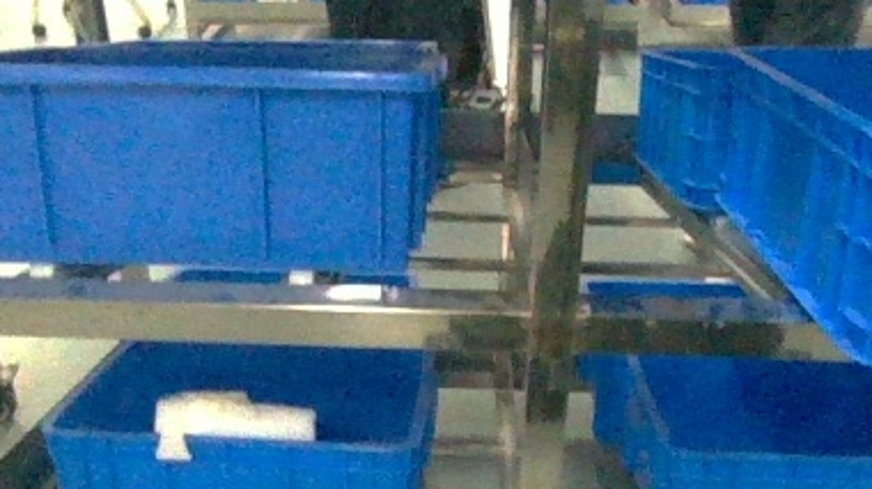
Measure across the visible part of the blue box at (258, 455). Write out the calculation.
Real size ≈ 42.1 cm
Edge pixels: (48, 446), (424, 463)
Size in pixels = √((424 − 48)² + (463 − 446)²) = 376 px
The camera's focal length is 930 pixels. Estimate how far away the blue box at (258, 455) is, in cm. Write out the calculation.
Depth = focal length × real size / size in pixels = 930 × 42.1 / 376 = 104.1 cm
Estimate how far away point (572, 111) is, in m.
0.684
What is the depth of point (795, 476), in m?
1.018
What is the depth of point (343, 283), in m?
0.846
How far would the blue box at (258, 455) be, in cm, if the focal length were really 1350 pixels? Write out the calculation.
Depth = focal length × real size / size in pixels = 1350 × 42.1 / 376 = 151.2 cm
